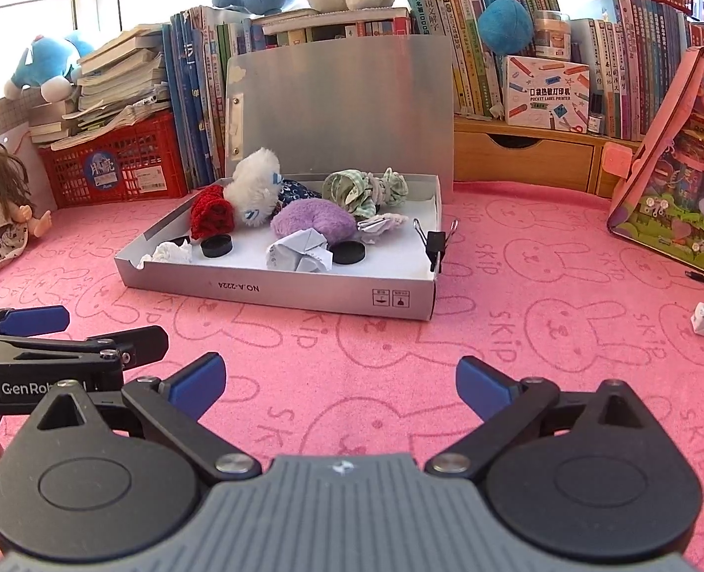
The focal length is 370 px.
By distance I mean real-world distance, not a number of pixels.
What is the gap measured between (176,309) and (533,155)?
45.2 cm

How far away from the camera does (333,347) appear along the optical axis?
0.813ft

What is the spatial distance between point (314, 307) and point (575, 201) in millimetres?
371

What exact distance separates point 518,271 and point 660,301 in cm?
14.8

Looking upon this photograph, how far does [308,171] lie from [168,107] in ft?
0.82

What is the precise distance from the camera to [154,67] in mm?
421

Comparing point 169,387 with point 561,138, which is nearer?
point 169,387

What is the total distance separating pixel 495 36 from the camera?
359 mm

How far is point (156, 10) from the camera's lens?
0.57 m

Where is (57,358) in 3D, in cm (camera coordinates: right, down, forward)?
(-11.3, 3.0, 10.7)

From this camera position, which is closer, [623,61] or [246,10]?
[623,61]

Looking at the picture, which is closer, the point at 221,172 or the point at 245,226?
the point at 245,226

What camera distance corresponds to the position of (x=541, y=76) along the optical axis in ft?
1.21

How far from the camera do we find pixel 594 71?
1.156ft

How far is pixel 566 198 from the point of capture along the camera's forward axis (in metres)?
0.42

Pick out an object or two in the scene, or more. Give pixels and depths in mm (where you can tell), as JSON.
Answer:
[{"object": "black cable", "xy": [700, 277]}, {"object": "red crate", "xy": [115, 165], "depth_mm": 526}, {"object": "pink house-shaped case", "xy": [680, 190]}]

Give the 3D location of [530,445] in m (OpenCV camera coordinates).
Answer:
(0.034, 0.030, 0.059)

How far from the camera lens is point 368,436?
0.19m
